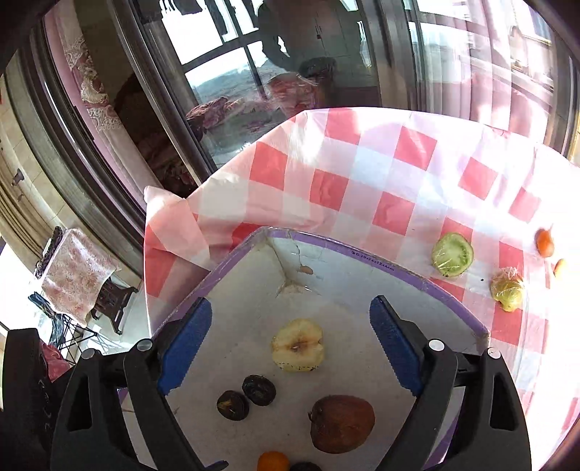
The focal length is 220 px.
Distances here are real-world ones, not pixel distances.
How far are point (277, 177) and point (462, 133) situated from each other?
0.979ft

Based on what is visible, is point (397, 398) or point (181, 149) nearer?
point (397, 398)

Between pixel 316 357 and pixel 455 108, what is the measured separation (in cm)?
67.9

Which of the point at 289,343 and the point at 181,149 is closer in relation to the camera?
the point at 289,343

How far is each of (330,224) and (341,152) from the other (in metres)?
0.125

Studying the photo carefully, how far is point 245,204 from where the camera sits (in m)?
0.289

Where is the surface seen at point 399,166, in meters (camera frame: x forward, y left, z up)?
(0.324, -0.178, 0.123)

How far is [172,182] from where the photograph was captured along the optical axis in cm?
153.2

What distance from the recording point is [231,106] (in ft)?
4.333

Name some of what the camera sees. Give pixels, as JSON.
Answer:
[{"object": "glass sliding door", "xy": [217, 91]}, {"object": "brown wrinkled fruit", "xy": [343, 424]}, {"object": "wrapped yellow fruit", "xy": [507, 290]}, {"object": "small covered stool", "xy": [77, 275]}]

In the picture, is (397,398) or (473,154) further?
(473,154)

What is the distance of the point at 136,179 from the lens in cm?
83.8

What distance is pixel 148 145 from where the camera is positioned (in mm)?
1486

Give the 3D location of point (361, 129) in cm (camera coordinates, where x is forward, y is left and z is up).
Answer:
(31.9, -11.5, 18.1)

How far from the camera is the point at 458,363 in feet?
0.187

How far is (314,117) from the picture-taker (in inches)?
13.39

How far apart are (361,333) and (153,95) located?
26.77 inches

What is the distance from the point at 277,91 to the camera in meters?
0.655
